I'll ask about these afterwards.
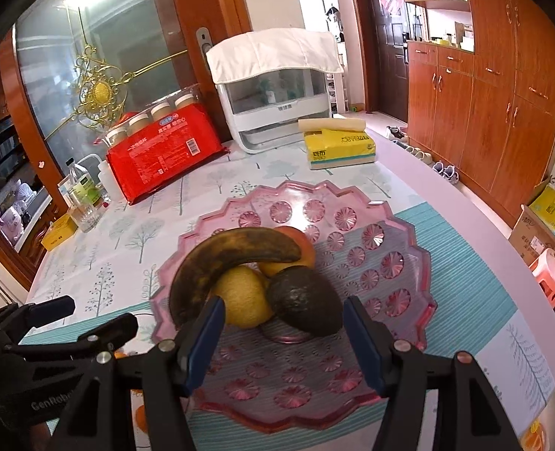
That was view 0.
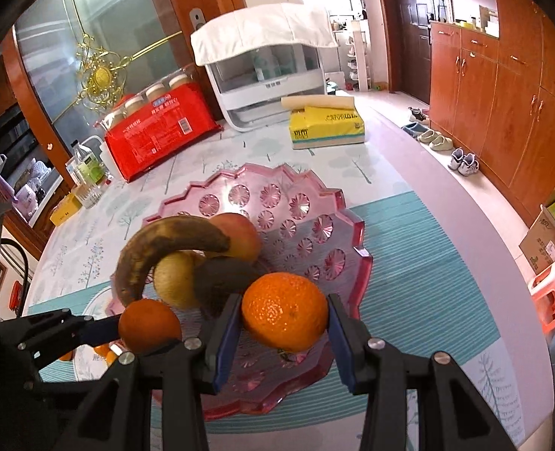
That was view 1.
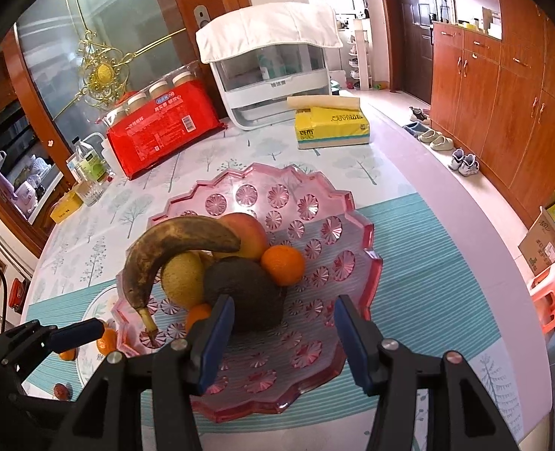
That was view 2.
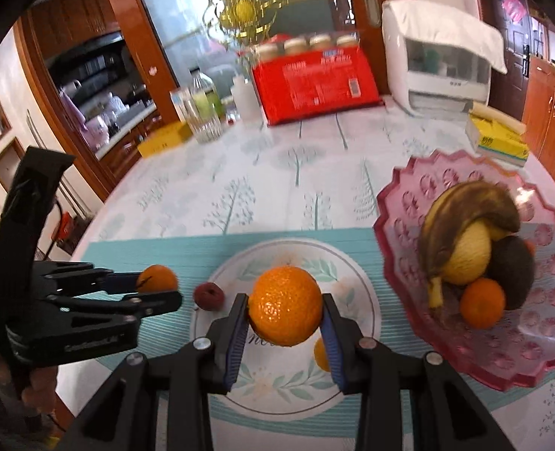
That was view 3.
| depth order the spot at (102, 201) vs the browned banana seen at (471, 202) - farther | spot at (102, 201) |
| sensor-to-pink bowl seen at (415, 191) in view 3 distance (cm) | 22 |
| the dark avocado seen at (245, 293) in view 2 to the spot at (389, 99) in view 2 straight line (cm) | 299 |
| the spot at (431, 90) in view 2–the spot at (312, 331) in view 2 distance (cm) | 301 |
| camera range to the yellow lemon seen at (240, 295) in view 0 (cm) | 19 |
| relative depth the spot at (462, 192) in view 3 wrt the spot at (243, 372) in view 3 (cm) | -6 |
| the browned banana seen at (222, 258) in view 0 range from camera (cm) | 19 |
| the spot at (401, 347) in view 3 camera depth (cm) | 17 |
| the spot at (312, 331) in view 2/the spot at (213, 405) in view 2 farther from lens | spot at (312, 331) in view 2 |
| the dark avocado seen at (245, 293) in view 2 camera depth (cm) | 18 |
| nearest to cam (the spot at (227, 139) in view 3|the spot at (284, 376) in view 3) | spot at (284, 376) in view 3 |
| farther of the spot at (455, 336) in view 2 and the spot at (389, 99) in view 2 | spot at (389, 99) in view 2 |
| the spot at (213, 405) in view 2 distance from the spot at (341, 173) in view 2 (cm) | 34 |
